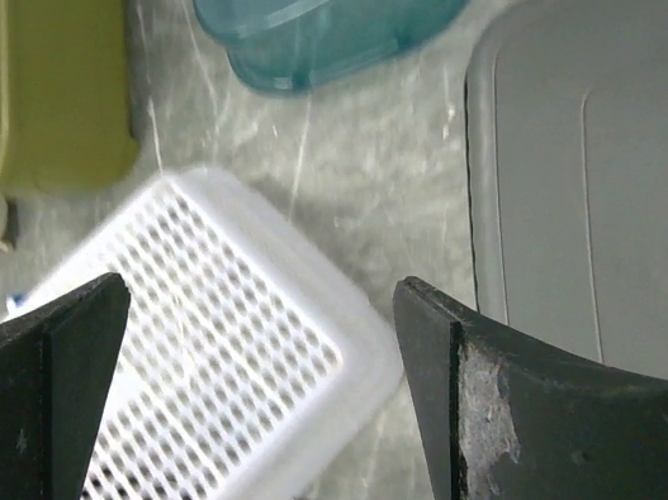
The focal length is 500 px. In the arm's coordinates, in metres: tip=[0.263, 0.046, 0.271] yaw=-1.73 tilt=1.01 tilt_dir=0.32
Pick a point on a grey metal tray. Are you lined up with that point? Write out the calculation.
Grey metal tray: pixel (572, 72)
Going straight down, the gripper lands at: (476, 237)
Error right in the picture ≈ 0.057 m
Error up in the picture ≈ 0.097 m
Picture right, in the arm's axes = (cos(yaw), sin(yaw)) = (cos(-1.73), sin(-1.73)) = (-0.159, -0.987)
Picture up, in the arm's axes = (-sin(yaw), cos(yaw)) = (0.987, -0.159)
Move = error right × picture right + error up × picture up = 0.057 × (-0.159, -0.987) + 0.097 × (0.987, -0.159) = (0.087, -0.072) m
Target = tip + move = (0.263, 0.046) + (0.087, -0.072) = (0.350, -0.026) m
Distance to move = √(0.087² + (-0.072)²) = 0.113 m
Lined up (within 0.02 m)? 0.113 ≥ 0.02, so no
